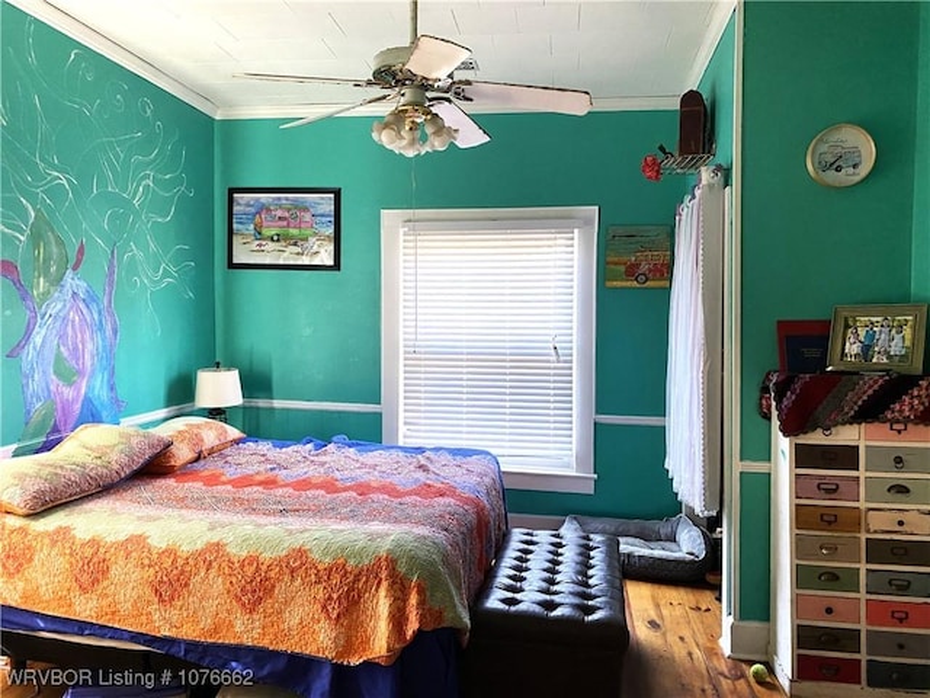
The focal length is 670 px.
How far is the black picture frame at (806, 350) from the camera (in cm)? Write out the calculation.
Endpoints: (777, 344), (828, 344)
True size ≈ 20.9 cm
Size in the image = 828 - 777 = 51 px
Distance from the camera = focal length * true size / size in the image = 670 * 20.9 / 51 = 274.6 cm
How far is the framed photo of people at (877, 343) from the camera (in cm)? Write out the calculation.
Endpoints: (829, 338), (925, 338)
True size ≈ 36.7 cm
Size in the image = 925 - 829 = 96 px
Distance from the camera = focal length * true size / size in the image = 670 * 36.7 / 96 = 256.1 cm
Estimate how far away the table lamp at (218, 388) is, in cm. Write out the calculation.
Endpoints: (219, 362), (219, 420)
True size ≈ 35.0 cm
Size in the image = 420 - 362 = 58 px
Distance from the camera = focal length * true size / size in the image = 670 * 35.0 / 58 = 404.3 cm
